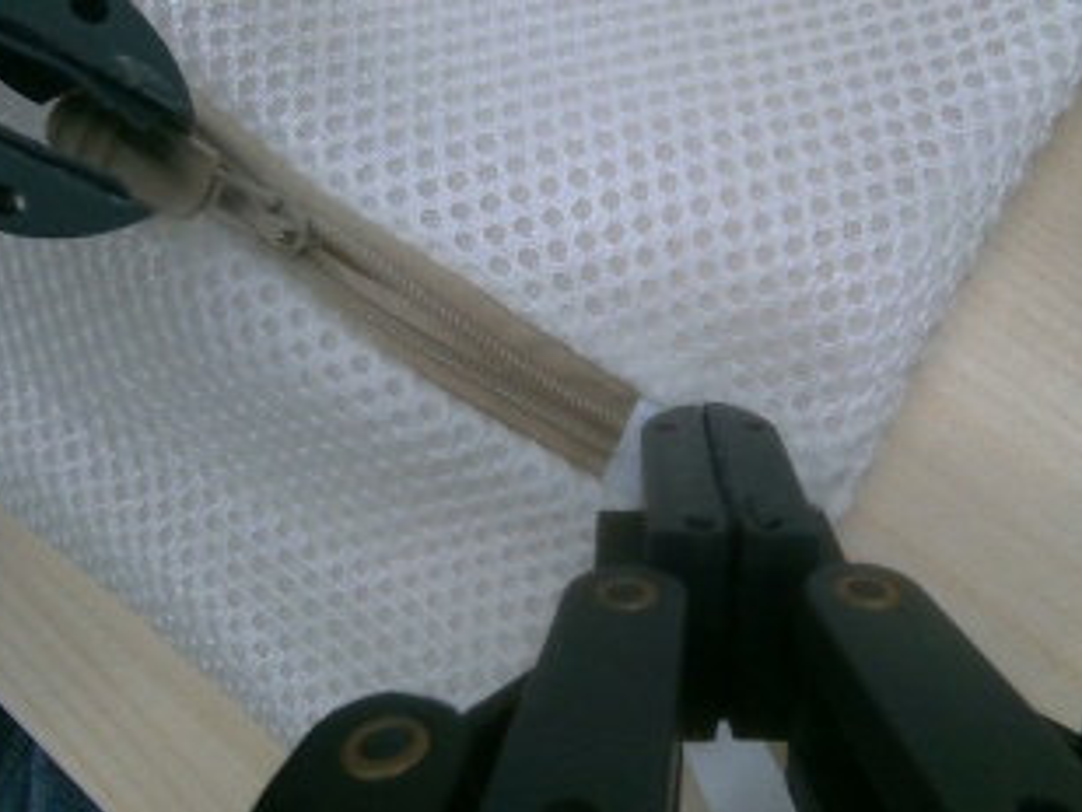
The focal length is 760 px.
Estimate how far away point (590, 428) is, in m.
0.111
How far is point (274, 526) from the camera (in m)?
0.118
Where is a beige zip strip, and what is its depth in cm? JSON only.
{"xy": [439, 323], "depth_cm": 11.4}
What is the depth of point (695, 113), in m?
0.114
